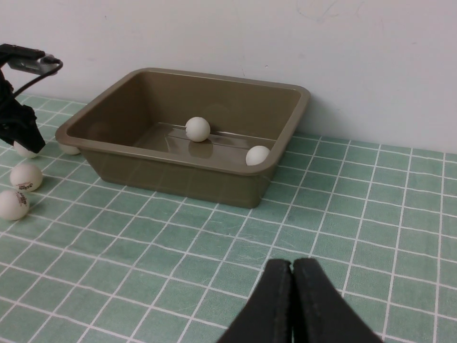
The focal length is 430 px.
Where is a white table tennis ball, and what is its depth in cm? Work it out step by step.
Pixel: (12, 205)
Opposite edges: (11, 190), (11, 220)
Size in the image = 220 - 190 = 30 px
Real size ≈ 3.9 cm
Distance from the camera = focal length × real size / size in the image = 430 × 3.9 / 30 = 55.9 cm
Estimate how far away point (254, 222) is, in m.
0.569
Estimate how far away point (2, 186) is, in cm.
64.1
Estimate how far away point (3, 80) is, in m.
0.571
